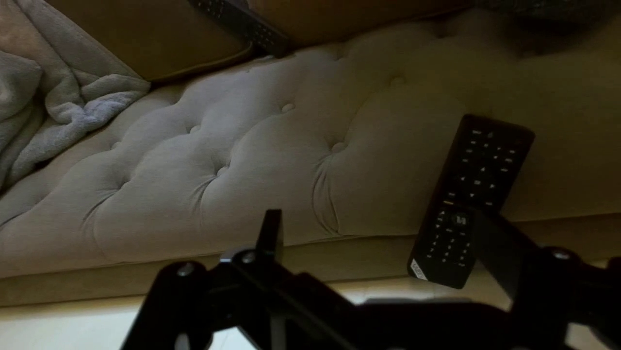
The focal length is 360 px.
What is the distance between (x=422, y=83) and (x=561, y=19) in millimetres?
151

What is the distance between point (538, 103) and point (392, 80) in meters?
0.18

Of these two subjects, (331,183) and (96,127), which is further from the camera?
(96,127)

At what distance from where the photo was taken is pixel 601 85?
346 mm

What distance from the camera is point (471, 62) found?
0.44 metres

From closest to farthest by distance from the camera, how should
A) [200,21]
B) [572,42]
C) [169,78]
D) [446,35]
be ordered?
[572,42], [446,35], [200,21], [169,78]

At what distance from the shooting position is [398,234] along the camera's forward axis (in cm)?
37.7

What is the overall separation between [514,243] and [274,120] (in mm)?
400

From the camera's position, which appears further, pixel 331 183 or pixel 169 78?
pixel 169 78

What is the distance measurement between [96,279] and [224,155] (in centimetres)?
26.9

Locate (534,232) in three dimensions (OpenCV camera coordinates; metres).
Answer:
(0.218, 0.054, 0.348)

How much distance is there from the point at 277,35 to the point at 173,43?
0.19m

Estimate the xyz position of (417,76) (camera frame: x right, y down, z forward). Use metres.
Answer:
(0.137, -0.130, 0.462)

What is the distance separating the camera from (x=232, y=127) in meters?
0.52

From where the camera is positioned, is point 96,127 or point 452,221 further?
point 96,127

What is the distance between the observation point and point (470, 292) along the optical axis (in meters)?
0.38

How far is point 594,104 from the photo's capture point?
33.3 cm

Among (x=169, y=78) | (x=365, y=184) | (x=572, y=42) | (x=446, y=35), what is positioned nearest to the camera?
(x=365, y=184)

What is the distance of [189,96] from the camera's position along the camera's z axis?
63.4cm

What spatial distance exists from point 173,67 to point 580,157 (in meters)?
0.63

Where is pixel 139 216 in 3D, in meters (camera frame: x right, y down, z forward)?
(-0.214, 0.050, 0.444)

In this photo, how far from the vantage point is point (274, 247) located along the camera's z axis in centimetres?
12.8

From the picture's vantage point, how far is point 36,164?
2.071ft
